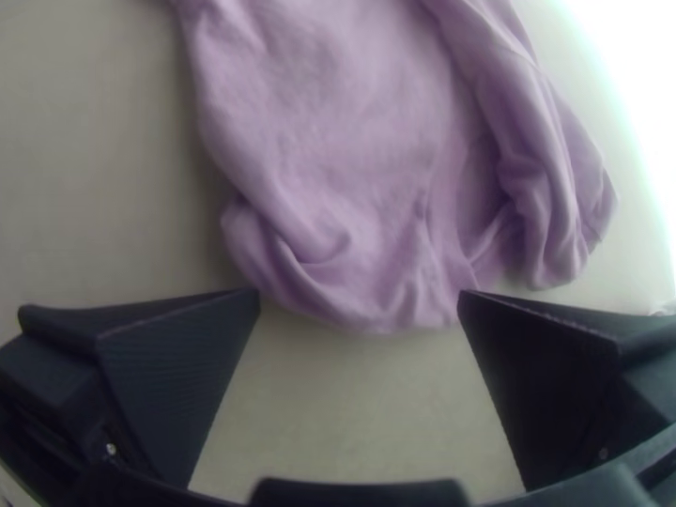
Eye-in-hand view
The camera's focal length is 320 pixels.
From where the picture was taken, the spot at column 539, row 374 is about 2in away.
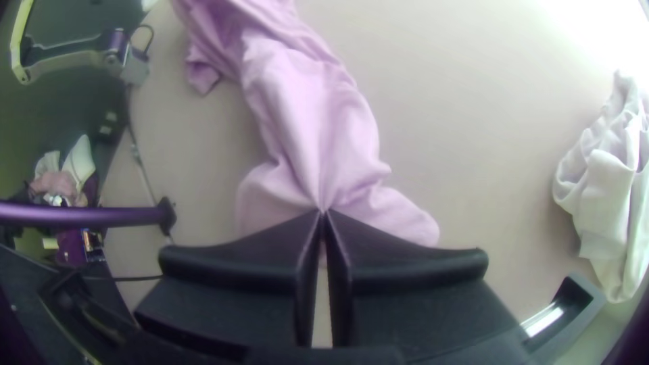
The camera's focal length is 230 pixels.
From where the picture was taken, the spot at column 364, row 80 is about 9in away.
